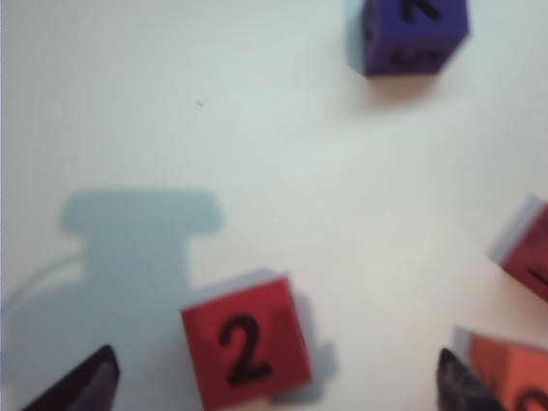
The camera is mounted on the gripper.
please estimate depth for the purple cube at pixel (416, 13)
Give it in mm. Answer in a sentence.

The distance between the lens and the purple cube at pixel (416, 13) is 238mm.

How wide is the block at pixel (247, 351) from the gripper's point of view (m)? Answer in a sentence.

The block at pixel (247, 351) is roughly 0.051m across.

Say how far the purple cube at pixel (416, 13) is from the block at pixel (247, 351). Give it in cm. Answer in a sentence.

The 3D distance between the purple cube at pixel (416, 13) and the block at pixel (247, 351) comes to 19.4cm.

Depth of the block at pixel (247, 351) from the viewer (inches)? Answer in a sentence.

The block at pixel (247, 351) sits 8.1in from the camera.

